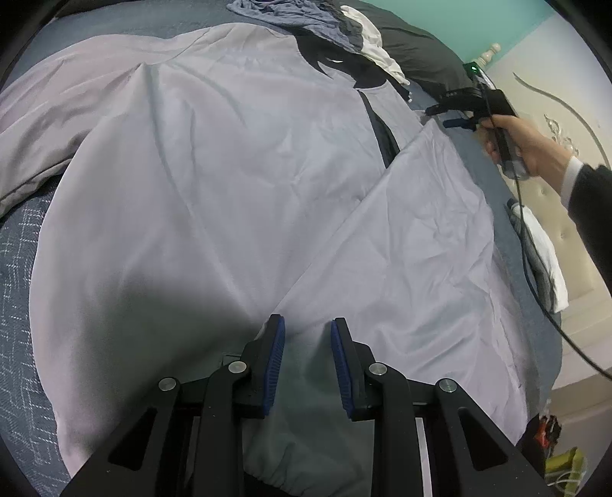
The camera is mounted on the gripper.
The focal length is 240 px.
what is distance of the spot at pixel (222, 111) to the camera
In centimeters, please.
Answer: 11.3cm
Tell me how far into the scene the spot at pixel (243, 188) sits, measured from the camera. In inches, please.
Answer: 4.5in
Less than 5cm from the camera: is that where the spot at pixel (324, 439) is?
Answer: no
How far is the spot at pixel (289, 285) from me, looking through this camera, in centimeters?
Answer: 11.5cm
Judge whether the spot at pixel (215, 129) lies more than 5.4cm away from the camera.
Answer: yes
